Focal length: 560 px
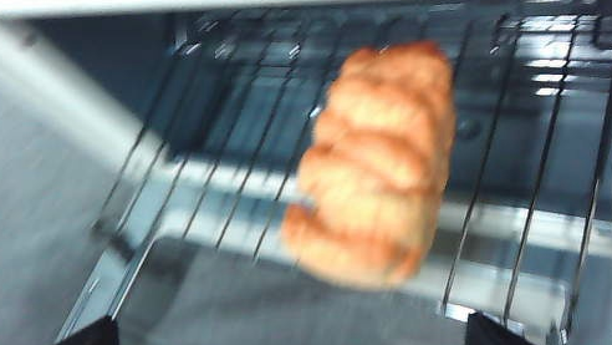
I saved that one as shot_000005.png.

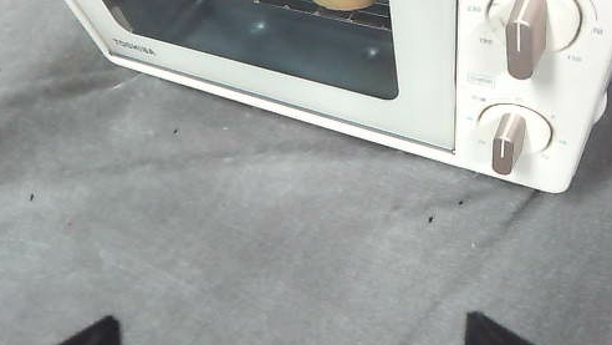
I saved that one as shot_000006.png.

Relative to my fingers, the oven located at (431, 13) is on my right.
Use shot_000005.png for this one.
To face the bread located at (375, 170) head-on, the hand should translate 3.0 cm right and 0.6 cm up.
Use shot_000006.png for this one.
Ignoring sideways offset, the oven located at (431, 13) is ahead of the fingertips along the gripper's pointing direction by 16.7 cm.
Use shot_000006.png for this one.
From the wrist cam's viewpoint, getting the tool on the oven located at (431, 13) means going up.
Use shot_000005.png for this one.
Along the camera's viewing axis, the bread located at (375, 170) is 20.8 cm out.
